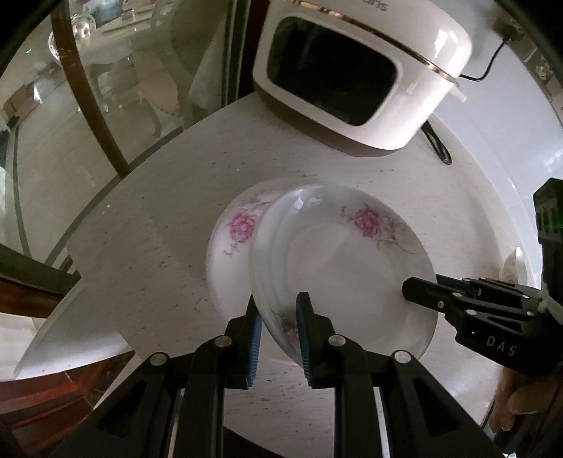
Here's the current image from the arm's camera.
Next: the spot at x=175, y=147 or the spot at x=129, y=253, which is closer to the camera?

The spot at x=129, y=253.

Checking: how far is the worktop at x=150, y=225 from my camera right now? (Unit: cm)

15.7 cm.

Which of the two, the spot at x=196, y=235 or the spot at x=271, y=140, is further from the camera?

The spot at x=271, y=140.

